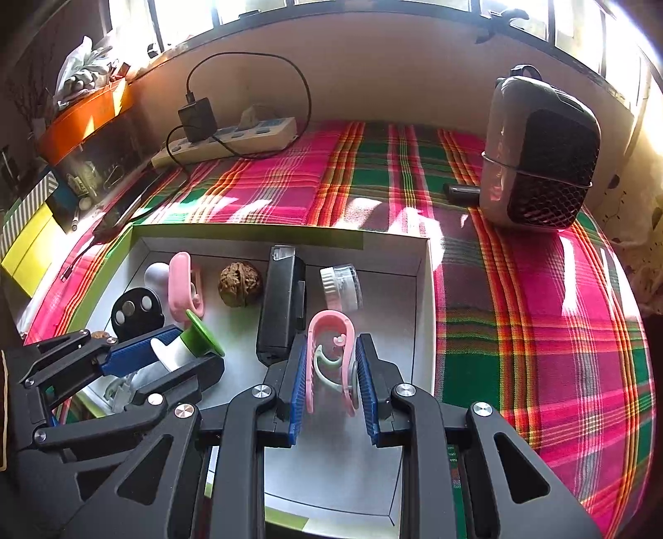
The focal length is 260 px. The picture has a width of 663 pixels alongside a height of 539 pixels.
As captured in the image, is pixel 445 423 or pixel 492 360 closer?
pixel 445 423

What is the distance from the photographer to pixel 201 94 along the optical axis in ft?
1.121

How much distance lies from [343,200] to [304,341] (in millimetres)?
143

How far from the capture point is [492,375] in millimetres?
116

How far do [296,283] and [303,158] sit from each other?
20.5cm

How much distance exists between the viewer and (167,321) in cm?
15.4

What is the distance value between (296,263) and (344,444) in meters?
0.099

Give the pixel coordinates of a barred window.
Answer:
(373, 6)

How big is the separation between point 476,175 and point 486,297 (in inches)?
6.81

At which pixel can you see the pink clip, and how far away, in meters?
(331, 318), 0.122 meters

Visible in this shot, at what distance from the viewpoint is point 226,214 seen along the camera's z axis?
218 millimetres

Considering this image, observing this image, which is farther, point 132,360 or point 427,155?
point 427,155

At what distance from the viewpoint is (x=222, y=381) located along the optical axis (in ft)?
0.421

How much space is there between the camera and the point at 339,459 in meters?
0.100

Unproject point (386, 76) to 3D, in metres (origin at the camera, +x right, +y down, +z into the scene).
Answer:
(0.086, -0.303, 0.288)

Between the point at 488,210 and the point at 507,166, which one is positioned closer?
the point at 507,166

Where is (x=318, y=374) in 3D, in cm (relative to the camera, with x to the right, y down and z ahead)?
(-0.5, 4.5, 11.5)

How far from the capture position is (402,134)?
1.034 ft

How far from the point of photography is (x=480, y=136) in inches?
12.44
